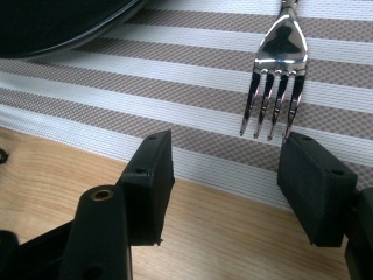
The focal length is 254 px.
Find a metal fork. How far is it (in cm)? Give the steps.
Position in the image: (276, 74)
Edge pixels: (253, 64), (304, 75)
Span in the image = √((304 − 253)² + (75 − 64)²) = 52 px
Physical span ≈ 2.3 cm
Distance = focal length × physical span / span in the image = 254 × 2.3 / 52 = 11.2 cm
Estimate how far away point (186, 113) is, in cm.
13.0
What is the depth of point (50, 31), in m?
0.155
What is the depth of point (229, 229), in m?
0.110
